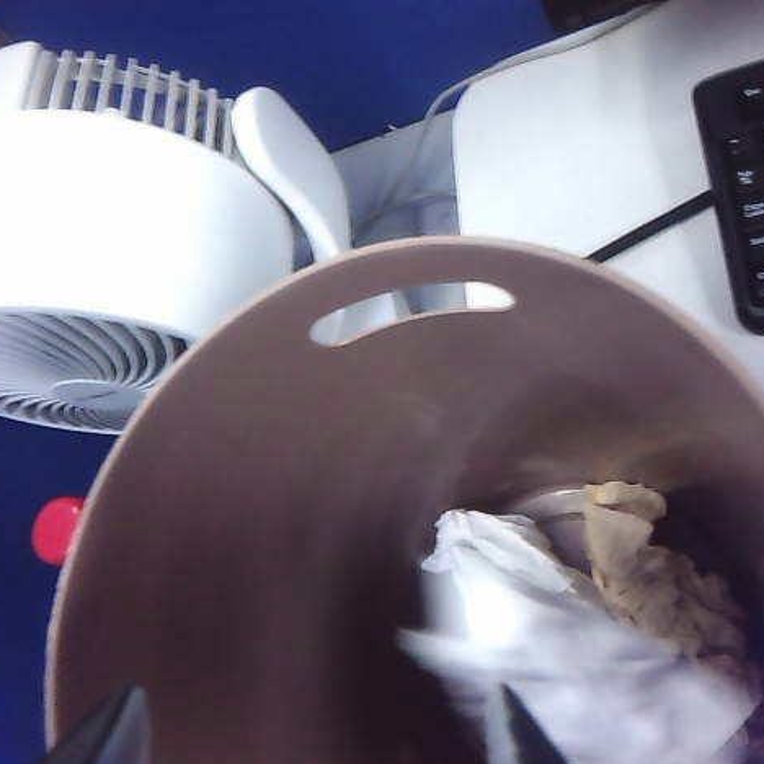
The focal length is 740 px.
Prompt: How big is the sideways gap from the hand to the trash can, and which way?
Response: 5 centimetres left to line up with the trash can.

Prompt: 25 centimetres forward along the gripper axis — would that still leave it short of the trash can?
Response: no

